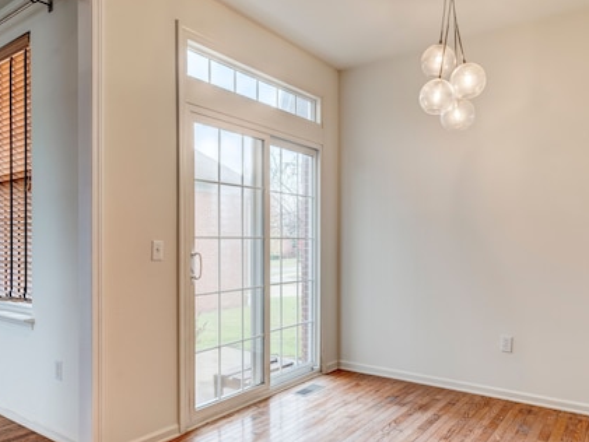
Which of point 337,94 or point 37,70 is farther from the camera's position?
point 337,94

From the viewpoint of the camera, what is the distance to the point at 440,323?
145 inches

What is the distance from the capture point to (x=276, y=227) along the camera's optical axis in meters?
3.76

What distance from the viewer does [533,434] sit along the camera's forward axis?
2.72m

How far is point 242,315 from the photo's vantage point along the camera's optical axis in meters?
3.39

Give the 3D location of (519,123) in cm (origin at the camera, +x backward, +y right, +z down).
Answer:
(-338, 170, -73)

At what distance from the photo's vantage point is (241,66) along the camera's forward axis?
3432 mm

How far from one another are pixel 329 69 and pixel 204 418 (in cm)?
318

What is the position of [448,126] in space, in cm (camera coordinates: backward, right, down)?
(-273, 93, -56)

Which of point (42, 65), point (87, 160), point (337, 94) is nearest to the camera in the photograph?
point (87, 160)

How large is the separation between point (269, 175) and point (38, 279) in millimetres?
1742

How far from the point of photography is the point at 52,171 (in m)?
2.81

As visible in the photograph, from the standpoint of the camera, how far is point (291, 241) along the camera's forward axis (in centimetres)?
394

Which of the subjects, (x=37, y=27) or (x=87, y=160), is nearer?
(x=87, y=160)

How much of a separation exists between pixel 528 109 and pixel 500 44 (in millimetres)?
574

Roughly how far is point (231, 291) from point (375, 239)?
1476 mm

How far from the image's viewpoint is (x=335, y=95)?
4.37 meters

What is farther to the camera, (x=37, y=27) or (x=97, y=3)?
(x=37, y=27)

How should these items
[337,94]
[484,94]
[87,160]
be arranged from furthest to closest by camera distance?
[337,94]
[484,94]
[87,160]

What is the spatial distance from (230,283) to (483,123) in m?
2.31

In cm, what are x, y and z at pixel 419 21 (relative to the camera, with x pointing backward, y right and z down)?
(-342, 93, -148)

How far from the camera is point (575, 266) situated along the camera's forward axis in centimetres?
312

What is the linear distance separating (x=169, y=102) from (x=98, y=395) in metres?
1.73
